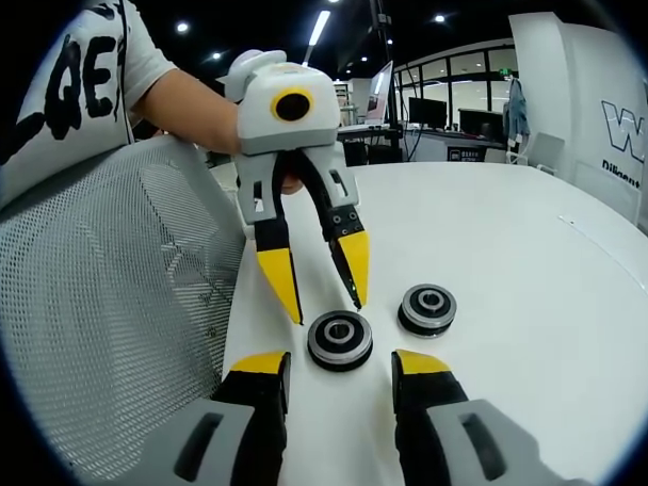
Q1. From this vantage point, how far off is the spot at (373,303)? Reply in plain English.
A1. The spot at (373,303) sits 181 millimeters from the camera.

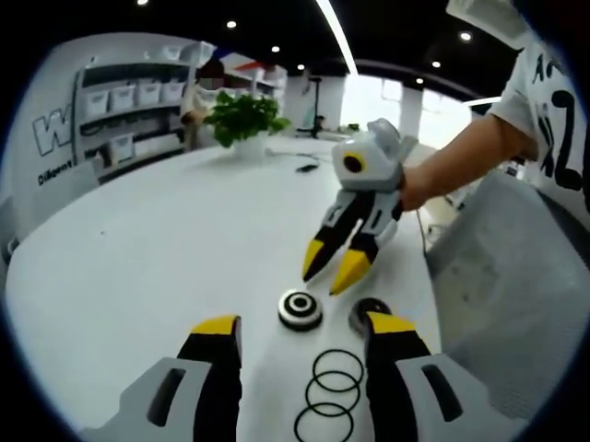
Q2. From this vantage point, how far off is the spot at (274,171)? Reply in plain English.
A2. The spot at (274,171) sits 629 millimeters from the camera.

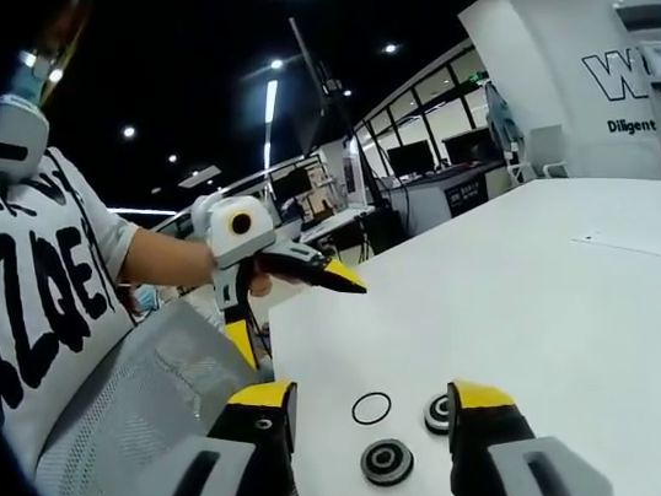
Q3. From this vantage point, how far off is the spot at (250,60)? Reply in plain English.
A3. The spot at (250,60) sits 2220 millimeters from the camera.

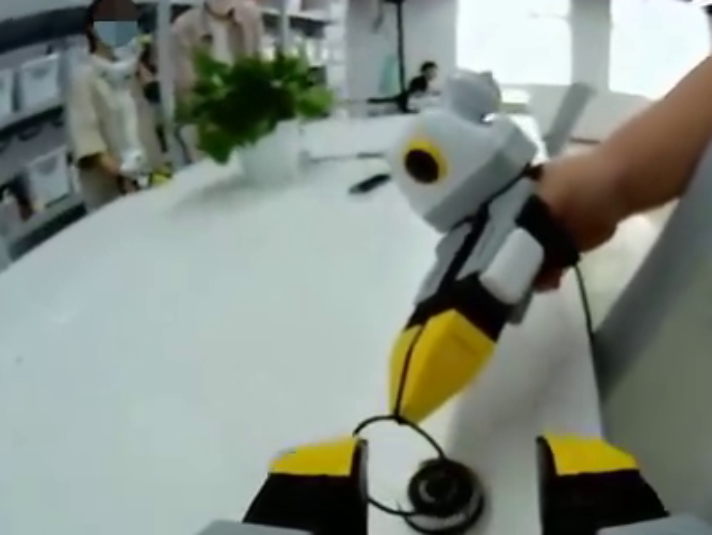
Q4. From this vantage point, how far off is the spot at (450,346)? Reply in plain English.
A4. The spot at (450,346) sits 149 millimeters from the camera.

